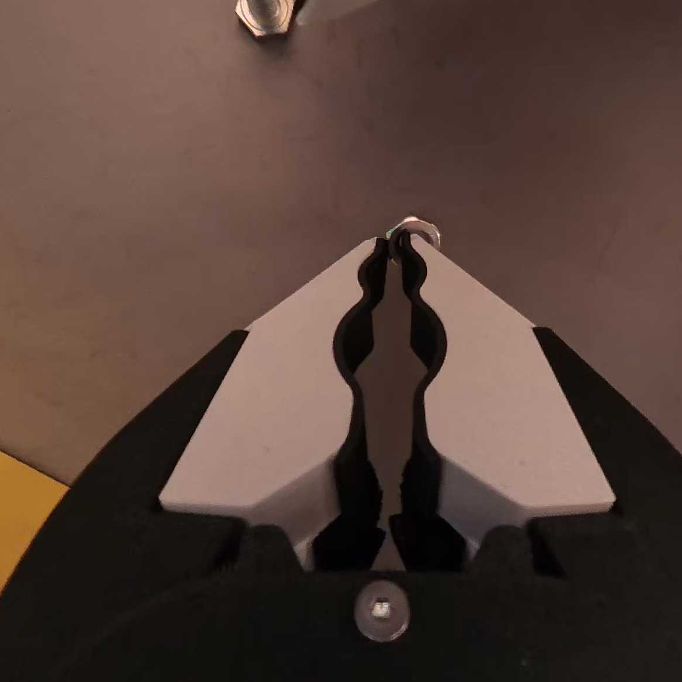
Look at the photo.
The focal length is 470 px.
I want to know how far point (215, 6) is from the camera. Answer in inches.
about 5.8 inches
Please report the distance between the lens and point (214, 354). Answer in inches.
about 3.7 inches
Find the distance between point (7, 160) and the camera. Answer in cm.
about 16.0 centimetres
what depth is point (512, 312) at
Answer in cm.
about 9.6 centimetres
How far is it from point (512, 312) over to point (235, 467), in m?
about 0.061 metres
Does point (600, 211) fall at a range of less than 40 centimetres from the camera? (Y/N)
Y
